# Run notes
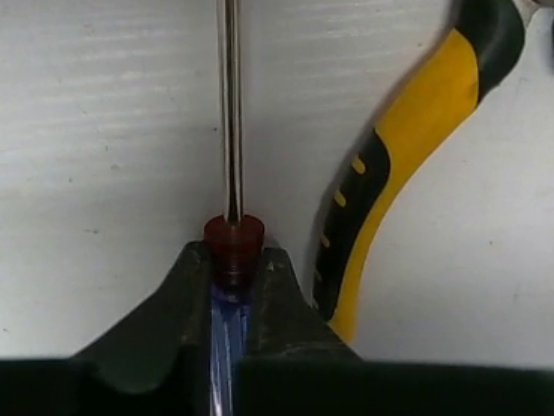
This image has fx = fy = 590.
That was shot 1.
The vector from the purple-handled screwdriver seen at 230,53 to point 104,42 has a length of 27 millimetres.
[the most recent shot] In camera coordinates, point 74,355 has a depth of 80 millimetres.
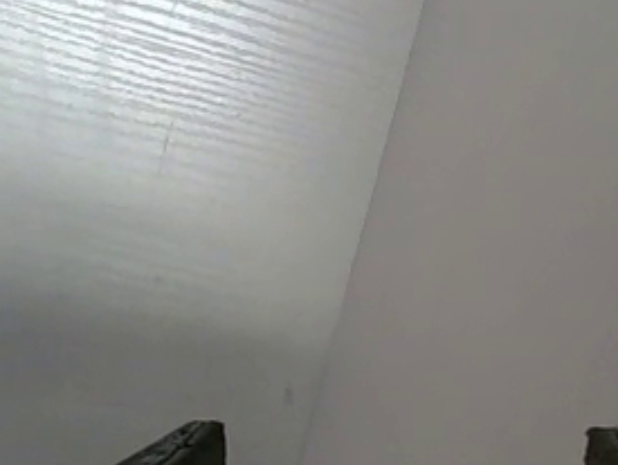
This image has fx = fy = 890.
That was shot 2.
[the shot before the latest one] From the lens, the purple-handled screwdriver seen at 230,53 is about 127 millimetres away.
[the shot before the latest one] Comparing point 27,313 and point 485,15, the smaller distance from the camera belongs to point 485,15.
